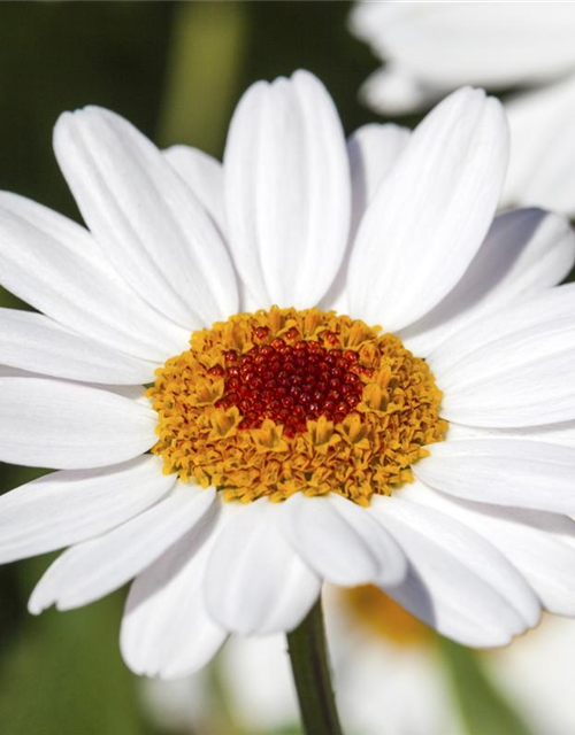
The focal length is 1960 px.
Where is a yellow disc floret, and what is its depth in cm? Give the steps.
Location: (294, 407)
Edge pixels: (154, 404), (437, 409)
Size in pixels = √((437 − 154)² + (409 − 404)²) = 283 px
Actual size ≈ 1.5 cm
Depth = focal length × actual size ÷ size in pixels = 1960 × 1.5 ÷ 283 = 10.4 cm
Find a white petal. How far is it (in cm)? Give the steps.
Location: (429, 213)
Edge pixels: (374, 323), (489, 98)
Size in pixels = √((489 − 374)² + (323 − 98)²) = 253 px
Actual size ≈ 1.4 cm
Depth = focal length × actual size ÷ size in pixels = 1960 × 1.4 ÷ 253 = 10.8 cm
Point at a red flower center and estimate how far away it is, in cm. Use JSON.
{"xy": [291, 381], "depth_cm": 10.6}
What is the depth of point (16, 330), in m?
0.104
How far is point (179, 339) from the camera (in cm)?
11.2
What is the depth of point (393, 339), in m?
0.111
